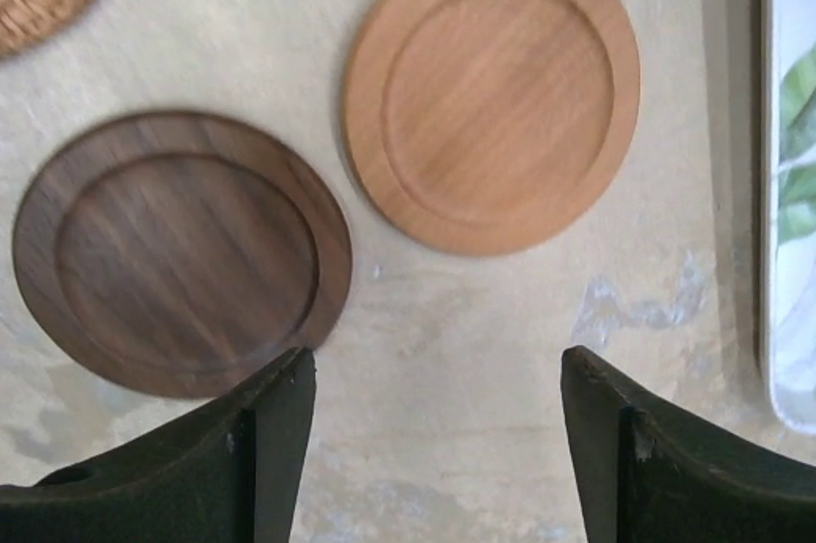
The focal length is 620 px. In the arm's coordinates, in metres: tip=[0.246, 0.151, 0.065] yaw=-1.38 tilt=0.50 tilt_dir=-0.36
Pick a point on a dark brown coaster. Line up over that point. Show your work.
Dark brown coaster: at (182, 248)
Going straight down, the gripper lands at: (390, 265)
Gap right in the picture ≈ -0.060 m
Gap up in the picture ≈ 0.014 m
Picture right, in the arm's axes = (cos(yaw), sin(yaw)) = (cos(-1.38), sin(-1.38)) = (0.190, -0.982)
Picture up, in the arm's axes = (-sin(yaw), cos(yaw)) = (0.982, 0.190)
Move = gap right × picture right + gap up × picture up = -0.060 × (0.190, -0.982) + 0.014 × (0.982, 0.190) = (0.002, 0.062) m
Goal = tip + move = (0.246, 0.151) + (0.002, 0.062) = (0.248, 0.213) m
Distance to move = √(0.002² + 0.062²) = 0.062 m
Lined up to begin with (within 0.02 m)? 0.062 ≥ 0.02, so no
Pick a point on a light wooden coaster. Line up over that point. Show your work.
Light wooden coaster: at (491, 79)
Going straight down, the gripper lands at: (390, 265)
Gap right in the picture ≈ 0.029 m
Gap up in the picture ≈ 0.056 m
Picture right, in the arm's axes = (cos(yaw), sin(yaw)) = (cos(-1.38), sin(-1.38)) = (0.190, -0.982)
Picture up, in the arm's axes = (-sin(yaw), cos(yaw)) = (0.982, 0.190)
Move = gap right × picture right + gap up × picture up = 0.029 × (0.190, -0.982) + 0.056 × (0.982, 0.190) = (0.061, -0.018) m
Goal = tip + move = (0.246, 0.151) + (0.061, -0.018) = (0.307, 0.133) m
Distance to move = √(0.061² + (-0.018)²) = 0.064 m
Lined up to begin with (within 0.02 m)? 0.064 ≥ 0.02, so no
